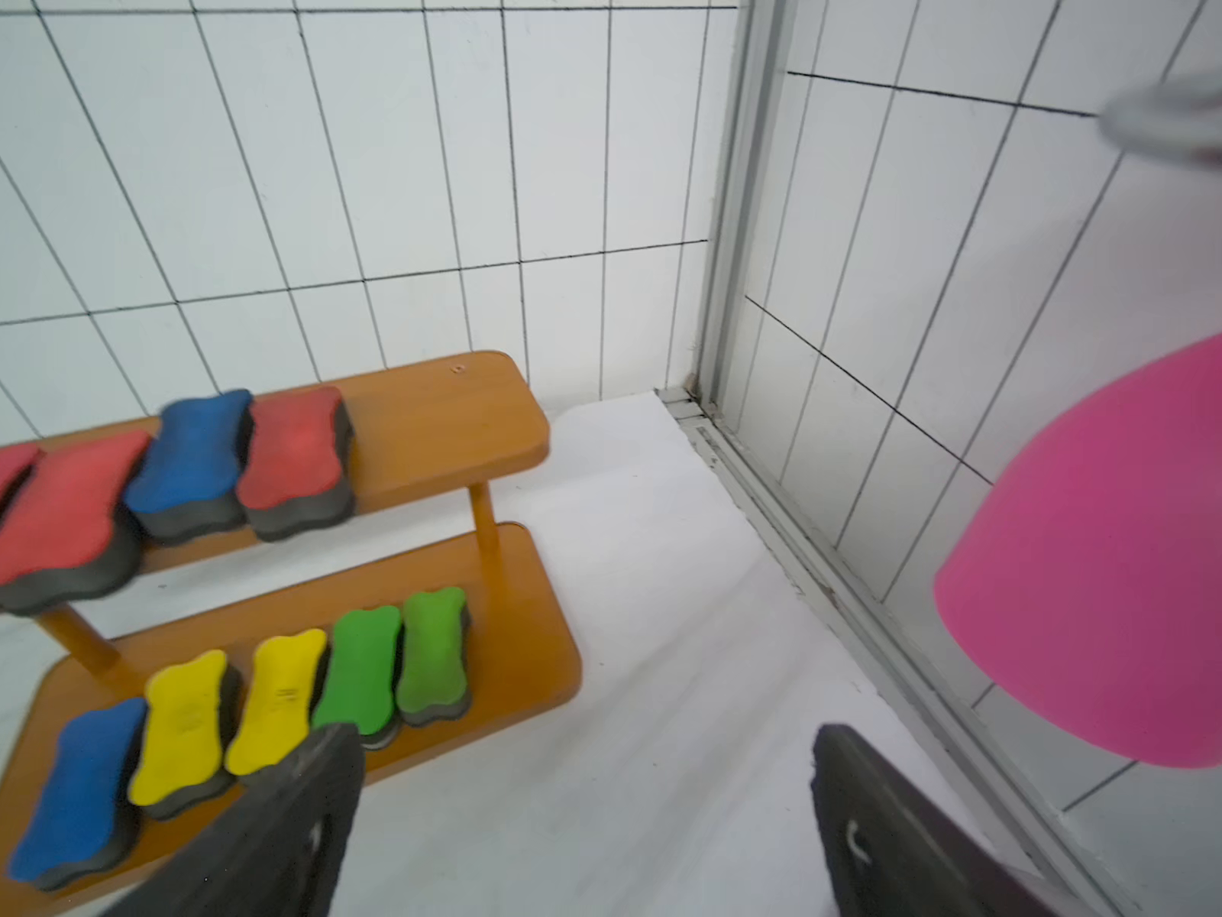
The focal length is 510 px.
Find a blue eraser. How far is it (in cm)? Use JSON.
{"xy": [77, 842], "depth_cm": 22.1}
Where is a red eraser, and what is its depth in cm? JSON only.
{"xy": [62, 526], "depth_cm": 17.5}
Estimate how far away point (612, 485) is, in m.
0.445
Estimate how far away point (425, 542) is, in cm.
39.6
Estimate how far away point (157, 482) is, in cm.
19.0
